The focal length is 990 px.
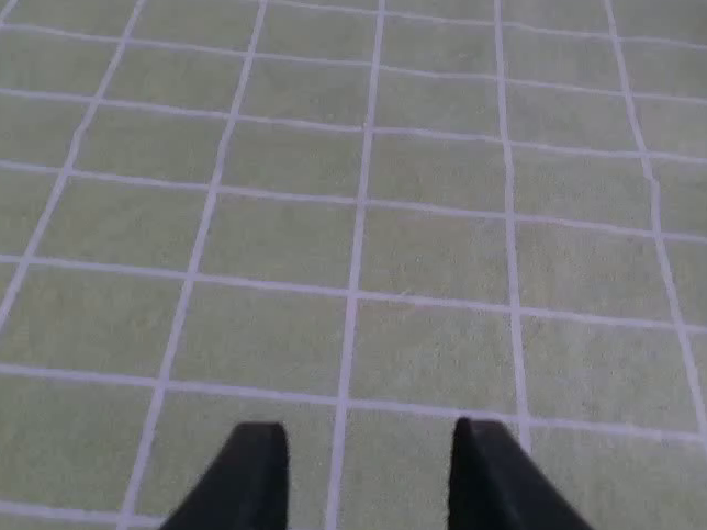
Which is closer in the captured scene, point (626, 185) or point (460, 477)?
point (460, 477)

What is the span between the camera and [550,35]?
414 mm

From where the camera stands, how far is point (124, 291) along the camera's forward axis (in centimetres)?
29.5

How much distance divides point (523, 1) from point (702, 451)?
231 mm

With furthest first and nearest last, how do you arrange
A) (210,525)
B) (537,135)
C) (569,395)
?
(537,135), (569,395), (210,525)

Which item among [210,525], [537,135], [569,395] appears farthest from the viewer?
[537,135]

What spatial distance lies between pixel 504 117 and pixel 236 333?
14.4 centimetres

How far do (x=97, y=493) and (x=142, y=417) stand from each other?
0.96 inches

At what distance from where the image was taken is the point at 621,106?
381 mm

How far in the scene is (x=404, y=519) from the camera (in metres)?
0.250

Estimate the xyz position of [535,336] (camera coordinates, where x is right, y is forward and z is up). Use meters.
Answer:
(0.054, 0.296, -0.021)

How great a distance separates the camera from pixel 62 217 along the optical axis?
314 mm

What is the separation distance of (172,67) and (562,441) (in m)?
0.206

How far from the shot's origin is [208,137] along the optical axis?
348mm

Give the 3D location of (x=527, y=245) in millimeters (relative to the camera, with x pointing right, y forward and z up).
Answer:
(56, 323, 6)

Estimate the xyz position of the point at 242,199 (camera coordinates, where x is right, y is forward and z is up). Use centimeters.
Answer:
(-3.7, 32.8, 2.2)

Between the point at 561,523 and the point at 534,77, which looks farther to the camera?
the point at 534,77

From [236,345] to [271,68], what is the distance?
0.458 feet

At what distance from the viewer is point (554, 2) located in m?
0.434

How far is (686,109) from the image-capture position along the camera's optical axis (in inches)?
15.09

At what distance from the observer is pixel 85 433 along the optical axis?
0.848ft

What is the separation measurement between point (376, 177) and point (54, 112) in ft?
0.386
